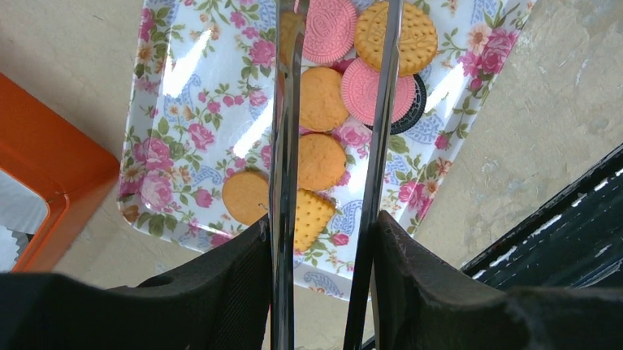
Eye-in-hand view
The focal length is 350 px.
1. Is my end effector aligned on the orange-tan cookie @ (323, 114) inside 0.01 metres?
no
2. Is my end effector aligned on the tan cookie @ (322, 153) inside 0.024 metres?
no
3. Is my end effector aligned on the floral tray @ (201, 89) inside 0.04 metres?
no
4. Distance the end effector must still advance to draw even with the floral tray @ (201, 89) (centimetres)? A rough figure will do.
11 centimetres along the approach axis.
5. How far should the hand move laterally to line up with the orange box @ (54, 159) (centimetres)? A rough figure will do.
18 centimetres to the left, roughly.
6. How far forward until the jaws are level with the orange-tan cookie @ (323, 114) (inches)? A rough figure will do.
I'd say 4 inches.
